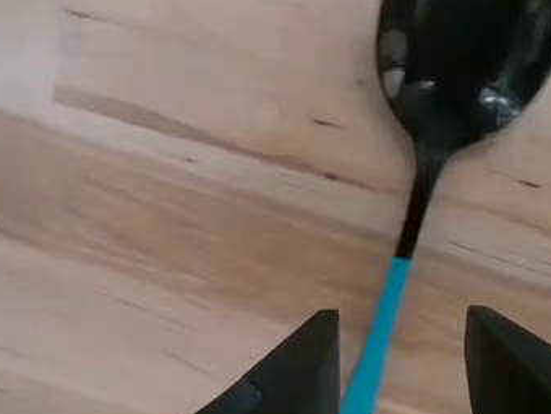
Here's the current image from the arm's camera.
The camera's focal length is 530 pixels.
Q1. Would the tool's pointing direction hit within 0.04 m of the blue handle seen at (380, 335)?
A1. Yes

Q2. How far forward must the end effector still travel before its fingertips draw level with the blue handle seen at (380, 335)?
A2. 0.034 m

